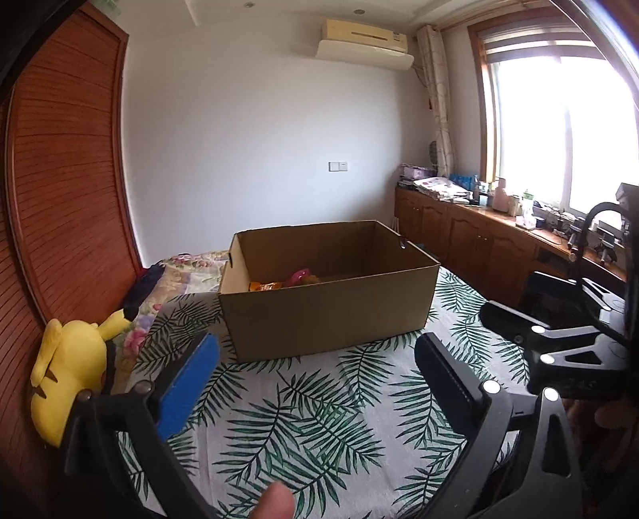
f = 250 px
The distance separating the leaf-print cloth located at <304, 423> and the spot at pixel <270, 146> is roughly 2.04 meters.
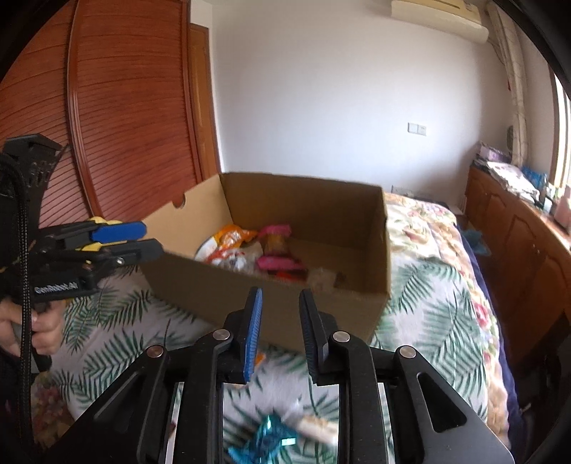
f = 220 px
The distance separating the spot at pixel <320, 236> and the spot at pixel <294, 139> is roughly 1.77 meters.
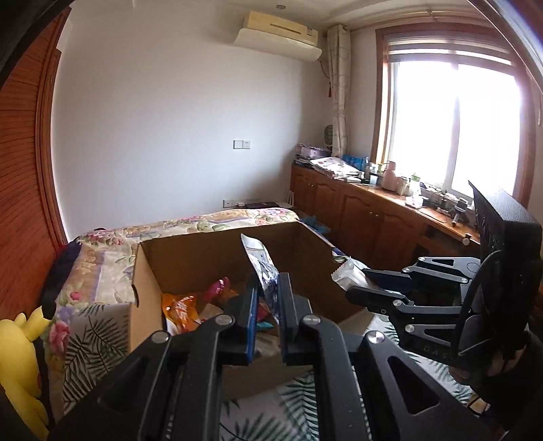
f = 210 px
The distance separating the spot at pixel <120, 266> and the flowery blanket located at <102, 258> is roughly 0.13 meters.
